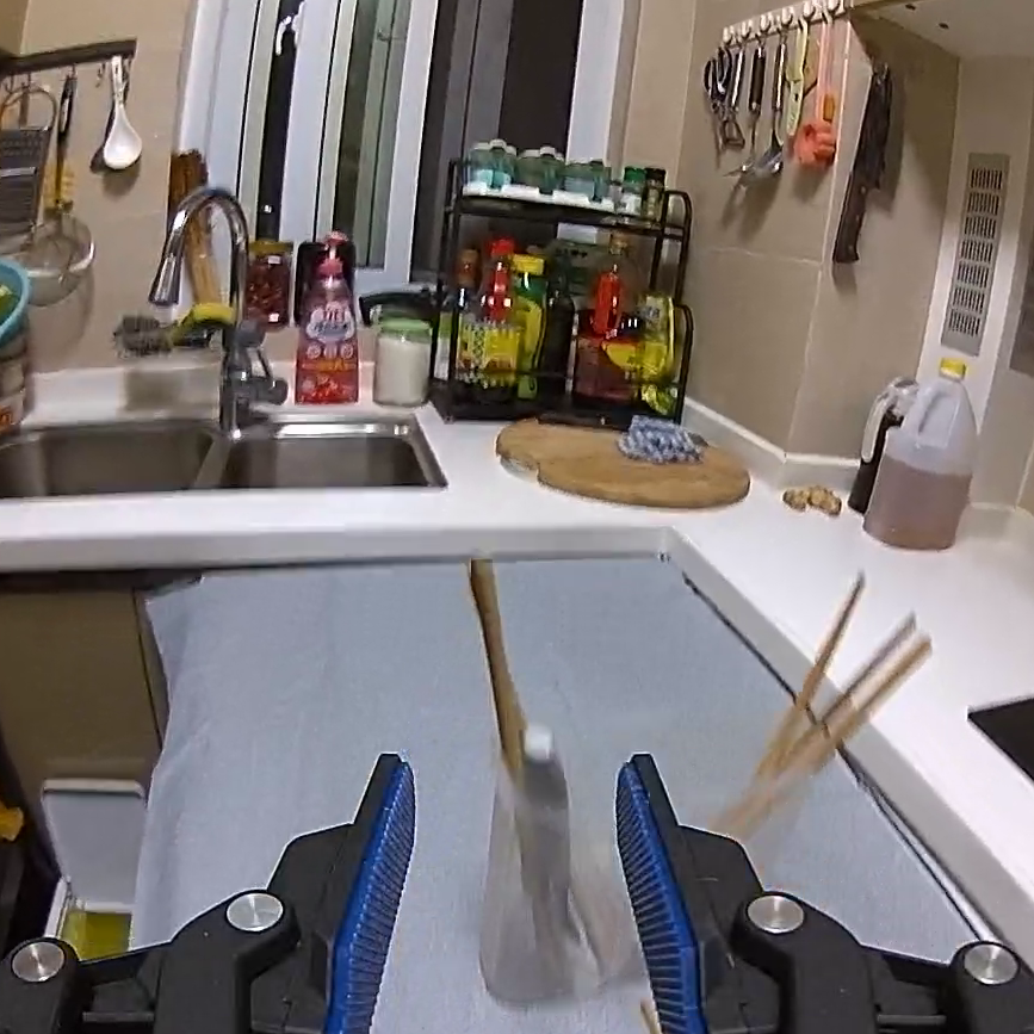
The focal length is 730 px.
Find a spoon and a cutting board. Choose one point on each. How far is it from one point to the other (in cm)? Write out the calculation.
Spoon: at (122, 144), depth ≈ 90.2 cm
Cutting board: at (579, 462), depth ≈ 93.8 cm
Difference across the image ≈ 91.3 cm
Depth difference = 93.8 - 90.2 = 3.6 cm
Total distance = √(difference across the image² + depth difference²) = √(91.3² + 3.6²) = 91.4 cm
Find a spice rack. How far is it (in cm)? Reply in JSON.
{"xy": [619, 392], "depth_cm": 117.3}
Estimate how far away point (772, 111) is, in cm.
85.9
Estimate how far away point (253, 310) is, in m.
1.12
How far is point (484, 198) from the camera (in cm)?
100.8
